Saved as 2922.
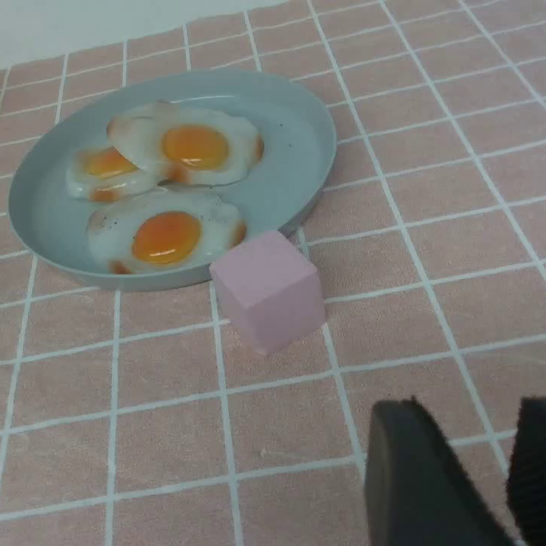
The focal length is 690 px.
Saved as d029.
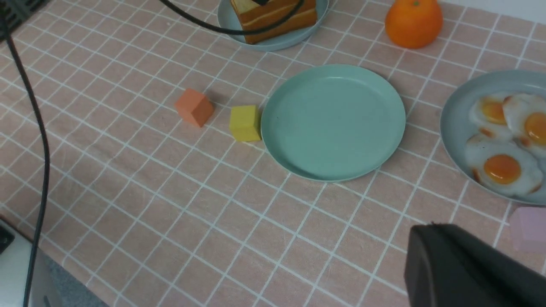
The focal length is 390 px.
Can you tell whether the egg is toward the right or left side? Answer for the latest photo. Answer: right
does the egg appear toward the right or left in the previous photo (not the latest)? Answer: left
